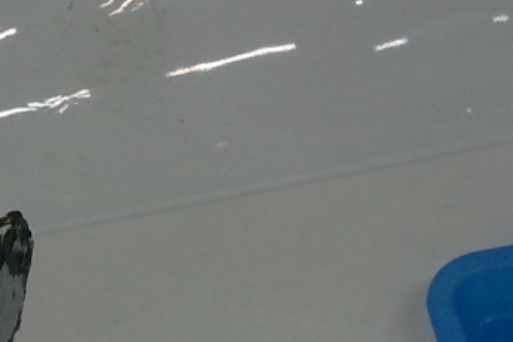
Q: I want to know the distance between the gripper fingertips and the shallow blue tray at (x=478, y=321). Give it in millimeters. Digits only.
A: 273
